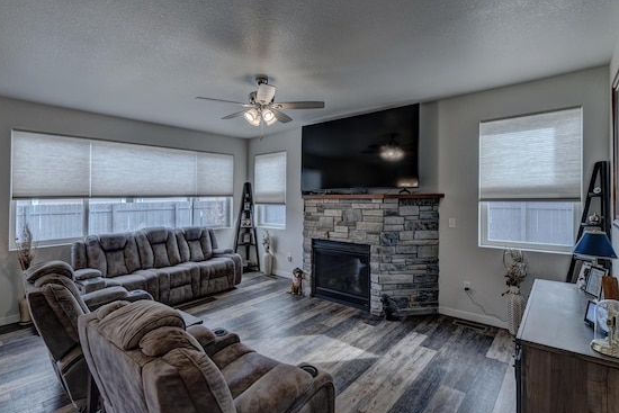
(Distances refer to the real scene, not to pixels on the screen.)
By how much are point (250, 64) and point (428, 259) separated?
3139mm

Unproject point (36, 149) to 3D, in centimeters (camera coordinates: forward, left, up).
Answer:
(383, 350, 74)

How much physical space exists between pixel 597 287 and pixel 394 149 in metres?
2.45

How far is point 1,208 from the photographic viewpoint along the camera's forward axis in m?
3.58

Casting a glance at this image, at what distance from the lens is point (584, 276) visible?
2577mm

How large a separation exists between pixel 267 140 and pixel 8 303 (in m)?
4.44

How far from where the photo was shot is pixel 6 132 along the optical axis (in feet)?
11.8

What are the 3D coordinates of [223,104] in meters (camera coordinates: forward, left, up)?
(4.01, 1.13, 1.34)

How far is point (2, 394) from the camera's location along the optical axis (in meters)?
2.34

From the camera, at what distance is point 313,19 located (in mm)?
2121

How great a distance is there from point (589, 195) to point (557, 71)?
124 cm

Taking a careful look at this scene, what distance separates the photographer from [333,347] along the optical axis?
10.6ft

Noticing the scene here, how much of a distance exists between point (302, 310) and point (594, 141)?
12.0 ft

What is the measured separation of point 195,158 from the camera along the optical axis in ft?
18.3

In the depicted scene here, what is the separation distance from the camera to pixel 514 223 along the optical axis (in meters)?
3.66

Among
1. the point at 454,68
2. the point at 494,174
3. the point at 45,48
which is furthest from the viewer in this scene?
the point at 494,174

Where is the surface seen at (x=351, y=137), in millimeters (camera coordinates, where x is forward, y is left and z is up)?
(4496, -593, 990)

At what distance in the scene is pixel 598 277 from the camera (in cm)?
227

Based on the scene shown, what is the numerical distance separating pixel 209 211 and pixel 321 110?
2.95 metres

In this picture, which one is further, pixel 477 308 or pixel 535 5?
pixel 477 308

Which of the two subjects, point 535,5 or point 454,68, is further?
point 454,68

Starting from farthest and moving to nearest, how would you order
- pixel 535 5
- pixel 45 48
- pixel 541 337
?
pixel 45 48 > pixel 535 5 > pixel 541 337

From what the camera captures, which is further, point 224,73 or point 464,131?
point 464,131
